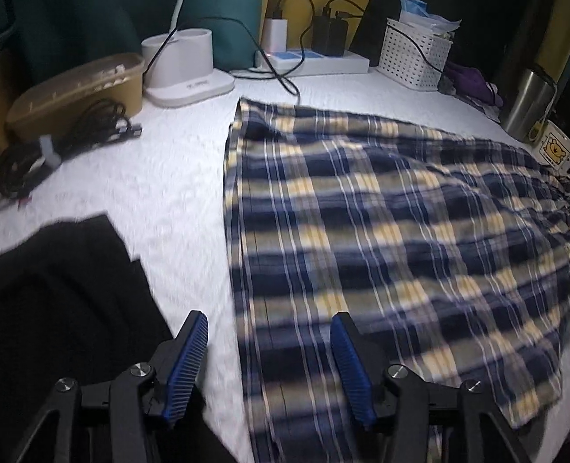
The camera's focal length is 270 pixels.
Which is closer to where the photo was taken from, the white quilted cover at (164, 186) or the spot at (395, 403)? Going with the spot at (395, 403).
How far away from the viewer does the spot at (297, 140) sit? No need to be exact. The spot at (297, 140) sits about 22 cm away.
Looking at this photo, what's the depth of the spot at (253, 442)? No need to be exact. Looks like 9 cm.
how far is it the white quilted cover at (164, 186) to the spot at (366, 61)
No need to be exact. About 41 cm.
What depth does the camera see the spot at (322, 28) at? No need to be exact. 33 cm or so.
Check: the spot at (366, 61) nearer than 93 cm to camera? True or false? True
